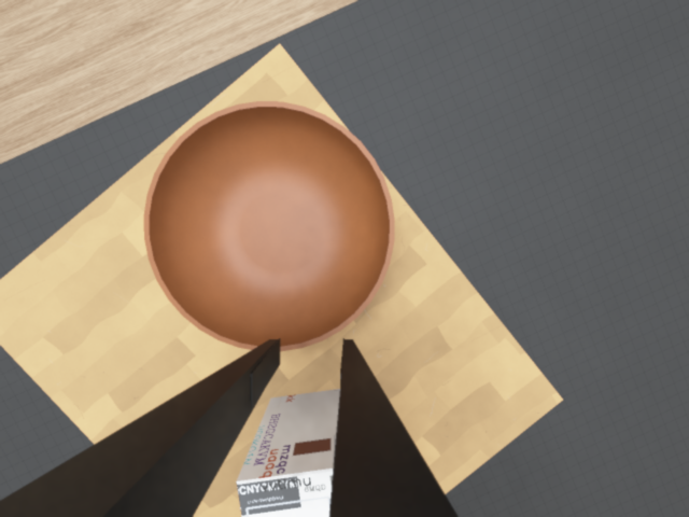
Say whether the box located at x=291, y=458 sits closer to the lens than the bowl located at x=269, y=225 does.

Yep

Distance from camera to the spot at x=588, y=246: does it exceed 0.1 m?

Yep

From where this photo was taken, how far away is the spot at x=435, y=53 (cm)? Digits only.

20.7

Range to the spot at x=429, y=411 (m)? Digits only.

0.222

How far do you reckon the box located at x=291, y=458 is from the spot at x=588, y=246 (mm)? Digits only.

244

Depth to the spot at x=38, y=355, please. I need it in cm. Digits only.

21.2

